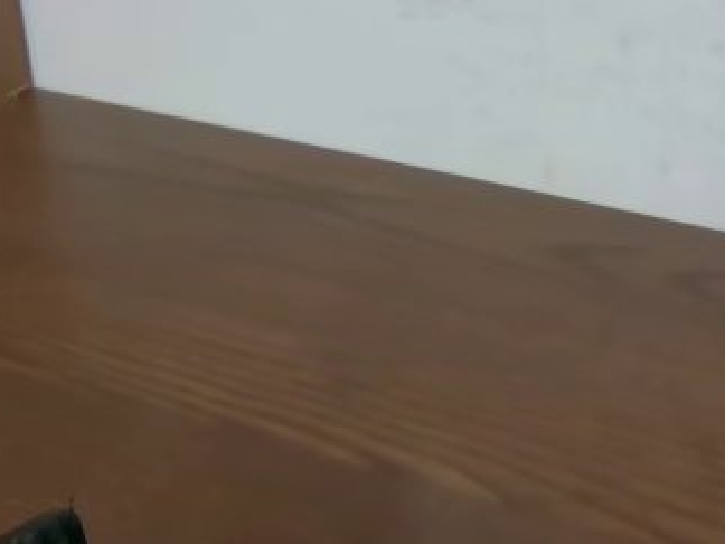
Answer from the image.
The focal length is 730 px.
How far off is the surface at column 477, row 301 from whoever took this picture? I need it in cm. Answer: About 46.0 centimeters.
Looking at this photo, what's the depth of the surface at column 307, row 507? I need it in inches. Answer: About 12.3 inches from the camera.
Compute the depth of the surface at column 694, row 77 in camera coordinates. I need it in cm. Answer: Looks like 52.7 centimeters.
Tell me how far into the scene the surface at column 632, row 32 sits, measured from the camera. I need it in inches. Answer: It's roughly 20.8 inches from the lens.
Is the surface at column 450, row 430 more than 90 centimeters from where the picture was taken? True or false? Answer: false
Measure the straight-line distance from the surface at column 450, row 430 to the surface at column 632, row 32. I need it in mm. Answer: About 348 millimeters.
